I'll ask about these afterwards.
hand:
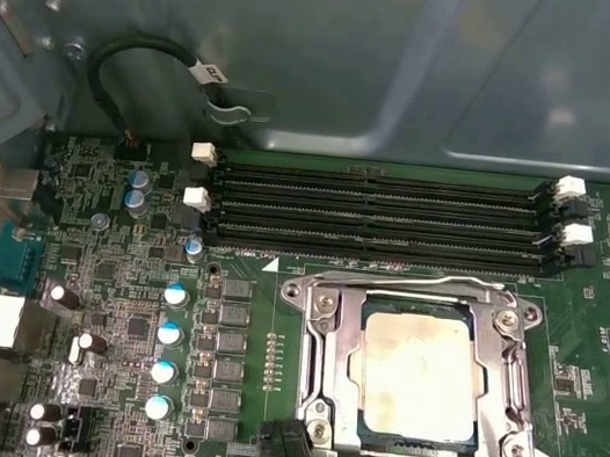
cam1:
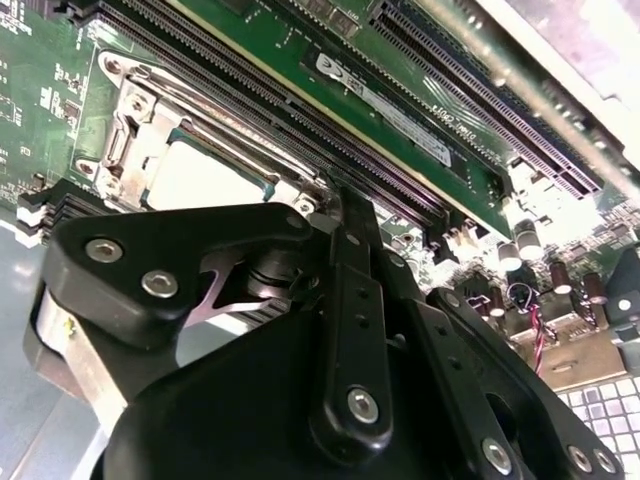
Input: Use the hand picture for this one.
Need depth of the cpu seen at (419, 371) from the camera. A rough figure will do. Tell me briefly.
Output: About 6 inches from the camera.
